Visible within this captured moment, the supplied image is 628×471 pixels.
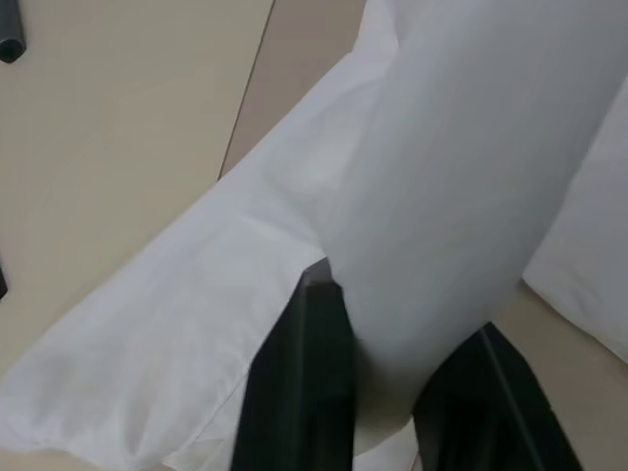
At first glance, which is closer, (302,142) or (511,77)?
(511,77)

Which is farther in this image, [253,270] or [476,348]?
[253,270]

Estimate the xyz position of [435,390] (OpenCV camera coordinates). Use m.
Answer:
(0.017, 0.022, 0.064)

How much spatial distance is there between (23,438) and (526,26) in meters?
0.280

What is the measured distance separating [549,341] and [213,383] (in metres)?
0.129

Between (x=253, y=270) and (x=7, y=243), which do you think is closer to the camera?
(x=253, y=270)

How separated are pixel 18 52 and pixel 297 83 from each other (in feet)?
1.030

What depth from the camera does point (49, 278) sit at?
28.5cm

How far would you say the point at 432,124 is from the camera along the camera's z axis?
65mm

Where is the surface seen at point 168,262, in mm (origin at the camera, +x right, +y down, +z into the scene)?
(-71, 13, 229)

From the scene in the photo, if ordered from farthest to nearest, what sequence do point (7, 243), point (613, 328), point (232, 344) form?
point (7, 243)
point (232, 344)
point (613, 328)

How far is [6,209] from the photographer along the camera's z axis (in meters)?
0.335

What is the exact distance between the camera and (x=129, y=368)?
0.215m

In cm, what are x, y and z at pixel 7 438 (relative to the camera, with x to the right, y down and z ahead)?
(-16.1, 10.7, 24.1)

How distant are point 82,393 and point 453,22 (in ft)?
0.766

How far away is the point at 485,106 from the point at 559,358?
0.390ft

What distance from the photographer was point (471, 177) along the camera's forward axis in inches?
2.49

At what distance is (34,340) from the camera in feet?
0.881

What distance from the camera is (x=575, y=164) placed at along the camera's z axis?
2.54 inches

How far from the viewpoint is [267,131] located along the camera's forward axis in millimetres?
239

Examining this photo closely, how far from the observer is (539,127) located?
0.198ft

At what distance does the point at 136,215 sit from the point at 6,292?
11.1cm

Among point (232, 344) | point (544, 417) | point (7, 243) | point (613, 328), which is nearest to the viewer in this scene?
point (544, 417)
